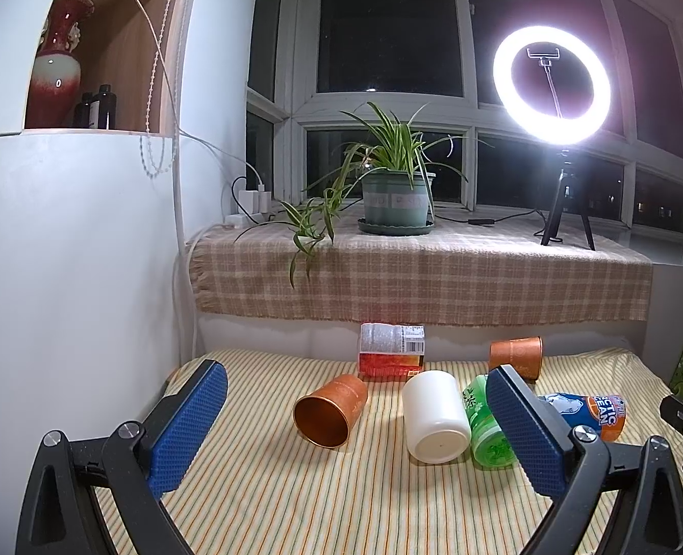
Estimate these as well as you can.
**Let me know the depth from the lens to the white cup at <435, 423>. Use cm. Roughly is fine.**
I'd estimate 28cm.

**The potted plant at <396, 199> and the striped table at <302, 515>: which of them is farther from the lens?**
The potted plant sits farther back.

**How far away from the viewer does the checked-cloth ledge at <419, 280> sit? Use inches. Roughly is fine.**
That's 19in.

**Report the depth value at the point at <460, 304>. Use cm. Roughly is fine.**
Around 49cm.

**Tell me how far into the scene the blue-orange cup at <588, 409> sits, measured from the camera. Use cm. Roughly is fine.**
The depth is 26cm.

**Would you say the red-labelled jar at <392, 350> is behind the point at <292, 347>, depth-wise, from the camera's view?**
Nope

